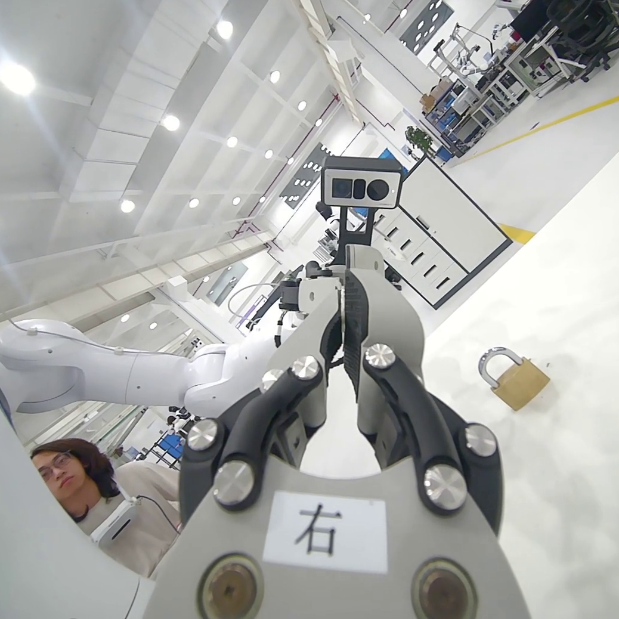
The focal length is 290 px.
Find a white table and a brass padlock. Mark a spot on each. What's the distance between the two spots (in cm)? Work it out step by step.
White table: pixel (600, 276), depth ~ 28.6 cm
Brass padlock: pixel (513, 374), depth ~ 26.3 cm
Offset across the image ~ 14.6 cm
Depth offset = 28.6 - 26.3 = 2.3 cm
Straight-line distance = sqrt(offset across the image**2 + depth offset**2) = sqrt(14.6**2 + 2.3**2) = 14.8 cm
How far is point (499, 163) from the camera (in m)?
3.88
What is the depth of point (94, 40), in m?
2.19
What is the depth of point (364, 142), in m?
6.31
